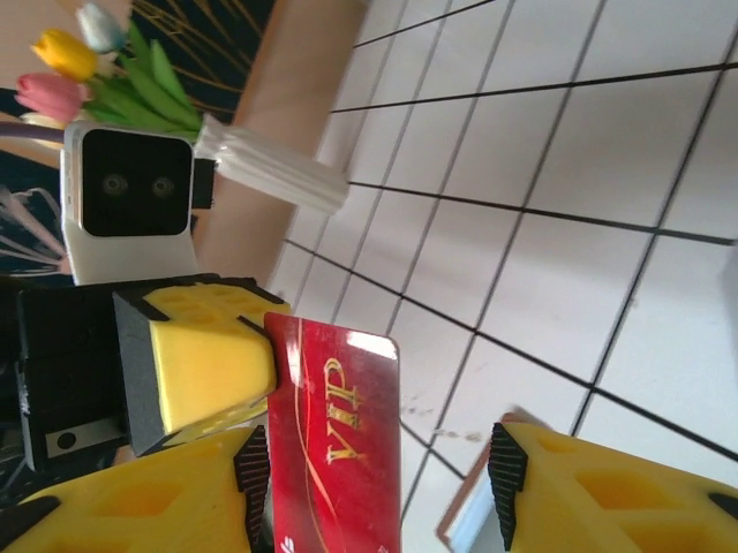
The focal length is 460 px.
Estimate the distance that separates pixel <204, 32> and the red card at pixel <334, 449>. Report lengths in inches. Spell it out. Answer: twenty-seven inches
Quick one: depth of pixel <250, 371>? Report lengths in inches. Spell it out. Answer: five inches
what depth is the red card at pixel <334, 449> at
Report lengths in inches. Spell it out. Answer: five inches
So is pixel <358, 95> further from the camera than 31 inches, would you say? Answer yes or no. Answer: no
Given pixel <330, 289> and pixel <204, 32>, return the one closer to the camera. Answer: pixel <330, 289>
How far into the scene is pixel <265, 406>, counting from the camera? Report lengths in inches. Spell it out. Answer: six inches
